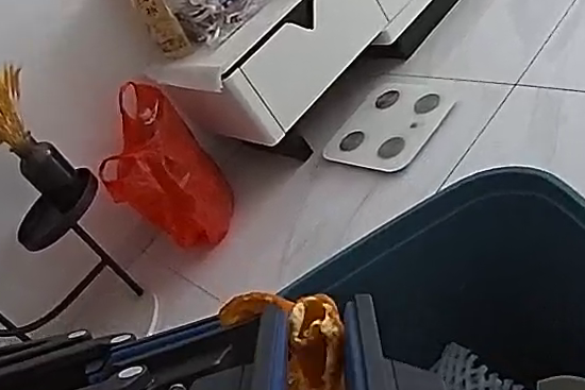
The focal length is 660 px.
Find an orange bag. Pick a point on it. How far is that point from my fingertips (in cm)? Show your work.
Where the fingertips would meet: pixel (315, 341), depth: about 12.9 cm
Orange bag: pixel (166, 176), depth: about 155.3 cm
Forward = object depth - fingertip depth = 155.3 - 12.9 = 142.4 cm
Right of the fingertips: about -34.7 cm
Down from the fingertips: about 0.0 cm
Distance = sqrt(forward^2 + right^2 + down^2) = sqrt(142.4^2 + (-34.7)^2 + 0.0^2) = 146.6 cm
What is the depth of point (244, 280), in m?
1.482
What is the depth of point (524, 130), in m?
1.377
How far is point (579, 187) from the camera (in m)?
1.183
